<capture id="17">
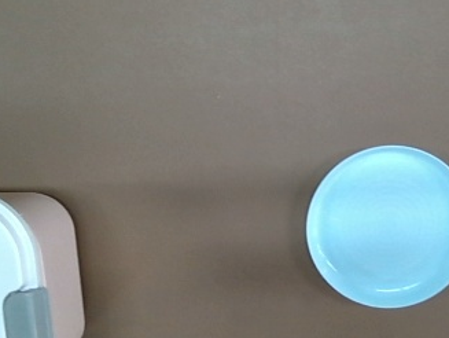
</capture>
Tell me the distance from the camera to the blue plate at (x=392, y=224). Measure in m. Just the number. 0.57
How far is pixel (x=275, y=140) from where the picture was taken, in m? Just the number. 0.59
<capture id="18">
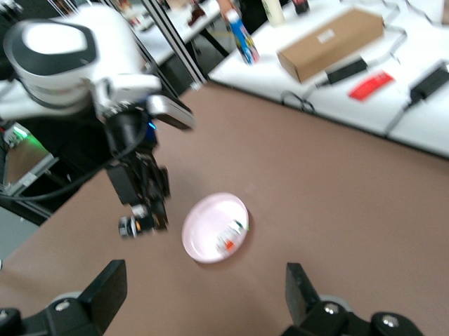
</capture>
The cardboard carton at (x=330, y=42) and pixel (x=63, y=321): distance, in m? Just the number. 0.98
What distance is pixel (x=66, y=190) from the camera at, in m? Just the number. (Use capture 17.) 0.63
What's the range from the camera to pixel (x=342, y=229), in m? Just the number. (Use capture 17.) 0.58
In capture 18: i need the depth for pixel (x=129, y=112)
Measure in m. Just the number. 0.41
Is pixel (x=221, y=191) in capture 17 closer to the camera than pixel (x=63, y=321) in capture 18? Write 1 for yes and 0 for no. 0
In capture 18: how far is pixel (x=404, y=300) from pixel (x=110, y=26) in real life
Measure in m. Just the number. 0.65
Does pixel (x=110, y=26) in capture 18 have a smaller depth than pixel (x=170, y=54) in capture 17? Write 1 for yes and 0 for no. 1
